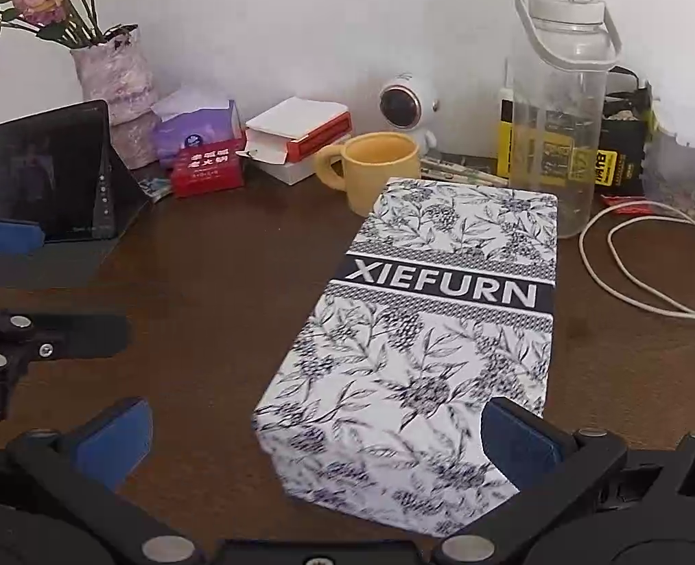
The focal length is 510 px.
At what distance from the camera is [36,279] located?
551 mm

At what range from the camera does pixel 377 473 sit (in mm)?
248

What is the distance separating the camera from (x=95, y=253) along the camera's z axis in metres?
0.572

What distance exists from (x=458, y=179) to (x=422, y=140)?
72mm

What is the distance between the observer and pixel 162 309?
477 millimetres

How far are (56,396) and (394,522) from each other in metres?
0.315

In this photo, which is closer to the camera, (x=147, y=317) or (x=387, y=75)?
(x=147, y=317)

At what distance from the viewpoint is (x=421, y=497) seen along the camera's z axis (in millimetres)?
251

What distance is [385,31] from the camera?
2.108ft

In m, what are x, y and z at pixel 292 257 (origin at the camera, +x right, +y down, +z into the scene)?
(-0.055, -0.025, 0.514)

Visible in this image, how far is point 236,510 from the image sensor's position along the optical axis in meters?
0.308

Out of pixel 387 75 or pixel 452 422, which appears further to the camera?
pixel 387 75

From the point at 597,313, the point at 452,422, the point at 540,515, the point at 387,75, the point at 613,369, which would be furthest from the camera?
the point at 387,75

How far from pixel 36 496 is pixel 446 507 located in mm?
225

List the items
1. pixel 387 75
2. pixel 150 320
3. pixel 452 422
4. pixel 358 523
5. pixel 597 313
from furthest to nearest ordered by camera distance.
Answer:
pixel 387 75, pixel 150 320, pixel 597 313, pixel 358 523, pixel 452 422

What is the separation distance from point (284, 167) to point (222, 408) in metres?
0.338

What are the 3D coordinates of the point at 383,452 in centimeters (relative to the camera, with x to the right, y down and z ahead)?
(1.7, 8.0, 23.3)

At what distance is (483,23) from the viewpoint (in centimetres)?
60.1

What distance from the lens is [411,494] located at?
25.2 cm

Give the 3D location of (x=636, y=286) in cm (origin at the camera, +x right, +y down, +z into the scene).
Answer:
(26.5, 0.4, 41.6)

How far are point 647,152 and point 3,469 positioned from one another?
627 millimetres

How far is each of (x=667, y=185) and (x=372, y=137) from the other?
352mm
